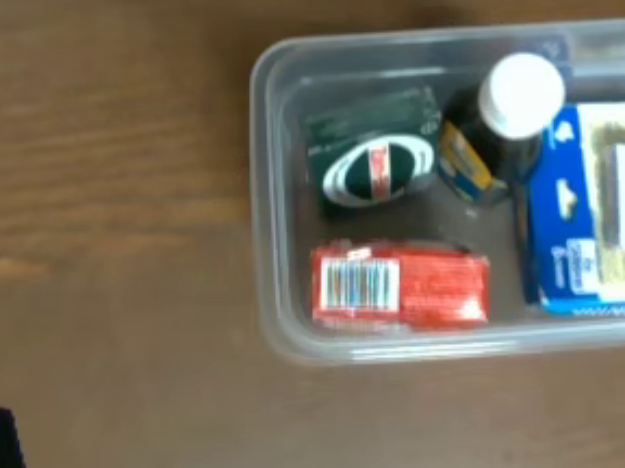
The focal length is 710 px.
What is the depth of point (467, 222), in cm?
37.8
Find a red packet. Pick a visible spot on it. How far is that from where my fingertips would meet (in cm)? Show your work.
Where the fingertips would meet: at (333, 439), depth ≈ 9.5 cm
Red packet: at (389, 284), depth ≈ 28.3 cm
Ahead = object depth - fingertip depth = 28.3 - 9.5 = 18.8 cm
Right of the fingertips ≈ 2.1 cm
Down from the fingertips ≈ 0.4 cm
Total distance = √(ahead² + right² + down²) = √(18.8² + 2.1² + 0.4²) = 18.9 cm
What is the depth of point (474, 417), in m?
0.357
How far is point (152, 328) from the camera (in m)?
0.366
